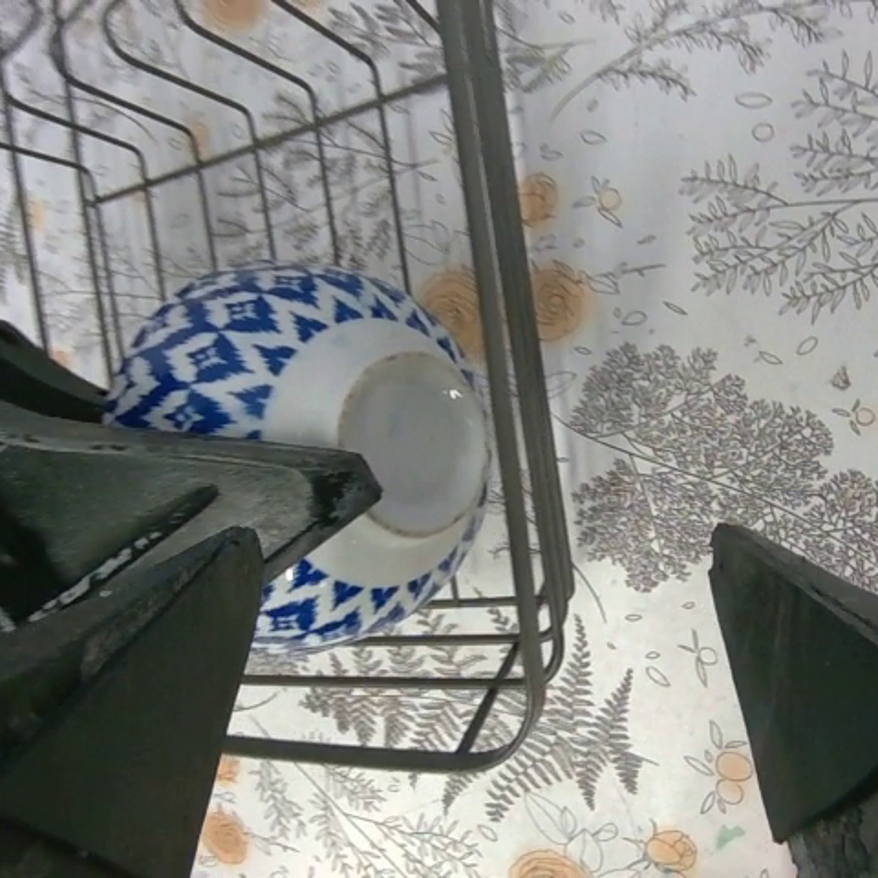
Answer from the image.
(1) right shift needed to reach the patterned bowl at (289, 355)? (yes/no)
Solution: No
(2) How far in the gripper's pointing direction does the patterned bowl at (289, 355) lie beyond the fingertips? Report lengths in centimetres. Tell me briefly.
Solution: About 5.9cm, forward only.
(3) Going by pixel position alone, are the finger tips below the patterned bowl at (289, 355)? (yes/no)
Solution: Yes.
